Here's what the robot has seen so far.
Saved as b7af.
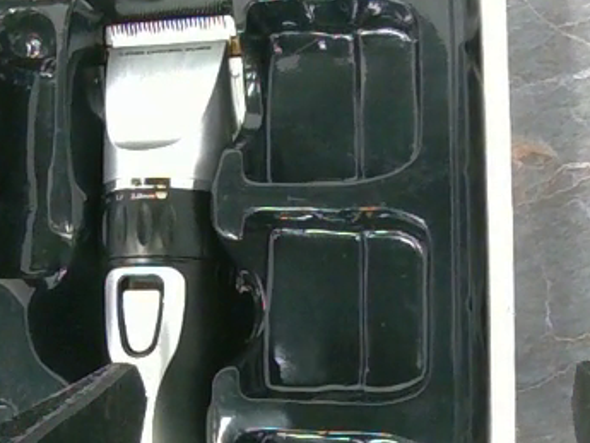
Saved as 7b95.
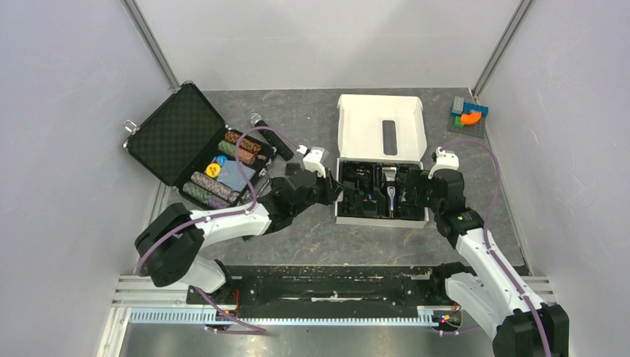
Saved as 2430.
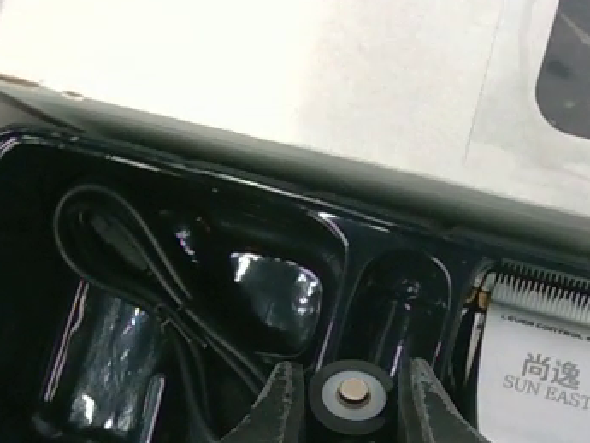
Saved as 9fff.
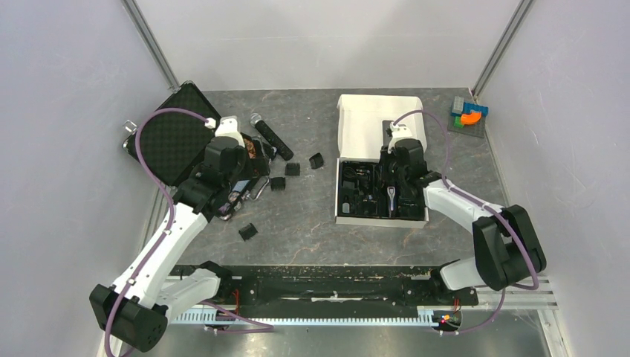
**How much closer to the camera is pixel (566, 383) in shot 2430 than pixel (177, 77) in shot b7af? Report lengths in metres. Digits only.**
0.060

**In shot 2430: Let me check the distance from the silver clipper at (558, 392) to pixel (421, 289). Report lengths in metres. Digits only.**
0.041

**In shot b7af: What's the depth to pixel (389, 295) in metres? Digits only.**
0.200

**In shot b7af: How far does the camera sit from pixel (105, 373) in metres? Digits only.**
0.133

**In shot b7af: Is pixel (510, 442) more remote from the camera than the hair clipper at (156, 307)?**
No

